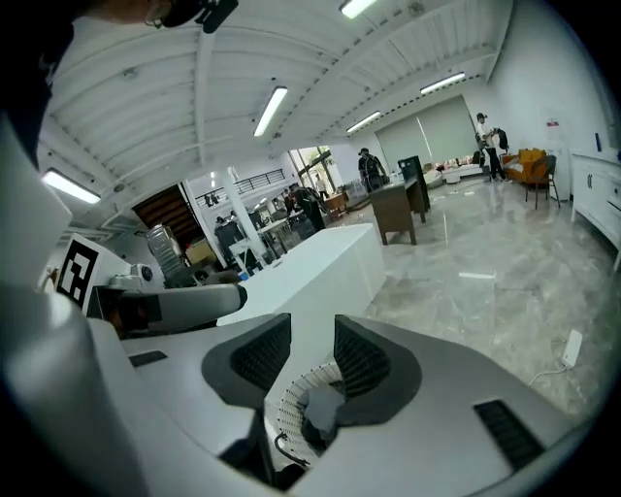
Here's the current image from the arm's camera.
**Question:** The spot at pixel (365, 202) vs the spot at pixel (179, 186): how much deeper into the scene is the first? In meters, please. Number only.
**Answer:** 2.13

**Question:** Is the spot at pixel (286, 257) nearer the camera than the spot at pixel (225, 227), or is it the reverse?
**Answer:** spot at pixel (286, 257)

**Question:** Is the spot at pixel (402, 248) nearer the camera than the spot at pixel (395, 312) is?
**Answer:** no

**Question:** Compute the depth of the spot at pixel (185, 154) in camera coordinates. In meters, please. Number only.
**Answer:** 2.18

